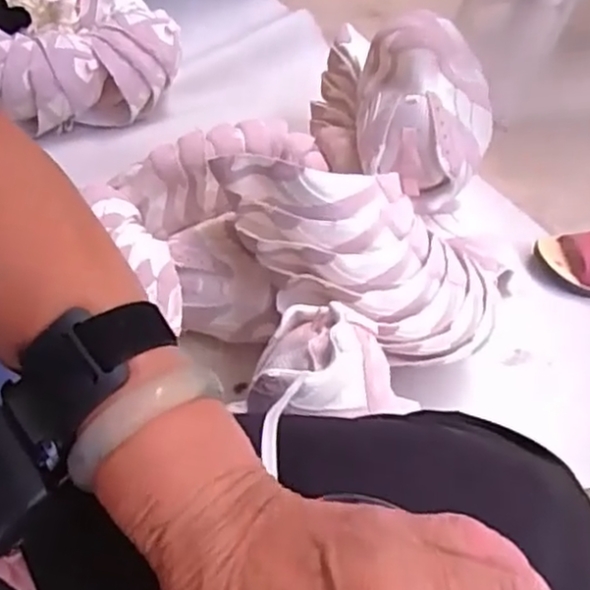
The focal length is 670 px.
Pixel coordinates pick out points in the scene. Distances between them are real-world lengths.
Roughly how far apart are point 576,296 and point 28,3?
3.094 ft

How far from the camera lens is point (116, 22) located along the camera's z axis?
97.8 centimetres

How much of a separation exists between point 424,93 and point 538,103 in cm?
43.5

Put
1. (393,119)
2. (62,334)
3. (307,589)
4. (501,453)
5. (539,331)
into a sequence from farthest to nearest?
1. (539,331)
2. (393,119)
3. (501,453)
4. (62,334)
5. (307,589)

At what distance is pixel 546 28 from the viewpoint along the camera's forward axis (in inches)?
40.59

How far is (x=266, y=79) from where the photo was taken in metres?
1.190

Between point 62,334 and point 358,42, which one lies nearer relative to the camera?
point 62,334

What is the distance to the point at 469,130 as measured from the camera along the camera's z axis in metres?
0.784

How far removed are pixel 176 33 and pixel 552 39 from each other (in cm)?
58.0

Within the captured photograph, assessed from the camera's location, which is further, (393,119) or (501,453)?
(393,119)

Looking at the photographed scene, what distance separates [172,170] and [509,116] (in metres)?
0.609

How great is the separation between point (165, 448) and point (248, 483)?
33 millimetres

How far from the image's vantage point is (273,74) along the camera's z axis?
119.6 cm

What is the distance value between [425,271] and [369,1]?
38.88 inches

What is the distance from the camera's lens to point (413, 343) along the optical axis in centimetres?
73.1

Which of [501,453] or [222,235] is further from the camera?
[222,235]

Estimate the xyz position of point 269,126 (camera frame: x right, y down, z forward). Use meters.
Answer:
(-0.035, -0.224, 0.867)

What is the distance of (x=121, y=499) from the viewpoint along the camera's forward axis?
250 millimetres

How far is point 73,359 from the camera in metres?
0.255

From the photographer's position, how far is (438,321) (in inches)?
28.79

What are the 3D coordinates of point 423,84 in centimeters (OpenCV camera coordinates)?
(14.3, -23.9, 75.6)

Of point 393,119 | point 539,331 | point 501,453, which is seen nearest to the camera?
point 501,453

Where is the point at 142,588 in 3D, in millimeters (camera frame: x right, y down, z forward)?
(-83, 151, 381)
